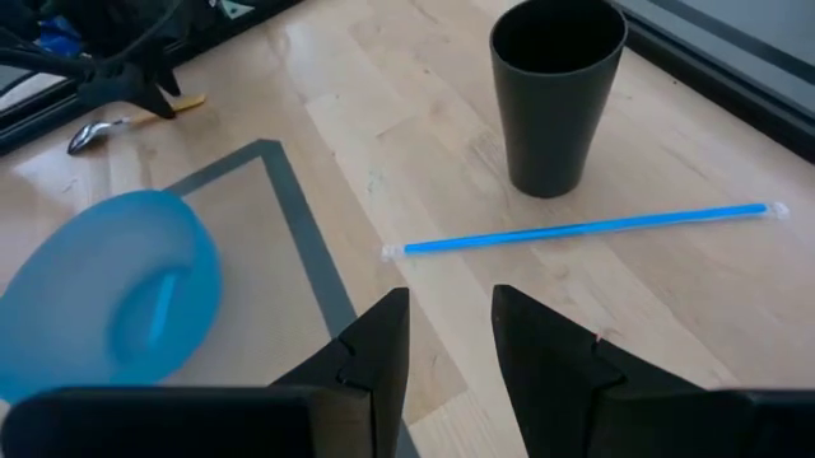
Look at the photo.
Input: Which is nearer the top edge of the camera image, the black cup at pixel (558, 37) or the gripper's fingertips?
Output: The black cup at pixel (558, 37) is nearer the top of the camera image than the gripper's fingertips.
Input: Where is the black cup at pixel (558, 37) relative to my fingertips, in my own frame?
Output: Roughly 8.9 centimetres to the right, 8.1 centimetres up and 20.6 centimetres forward.
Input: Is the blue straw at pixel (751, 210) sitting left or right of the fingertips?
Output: The blue straw at pixel (751, 210)? right.
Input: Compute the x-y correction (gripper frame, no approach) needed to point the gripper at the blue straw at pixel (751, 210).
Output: Aligning the claw with the blue straw at pixel (751, 210) in the gripper's frame takes 22.9 centimetres to the right and 3.1 centimetres down.
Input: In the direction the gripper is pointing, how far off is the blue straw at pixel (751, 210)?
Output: 17.7 centimetres in the pointing direction.
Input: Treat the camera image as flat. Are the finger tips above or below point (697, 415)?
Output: The finger tips appear above point (697, 415) in the camera image.
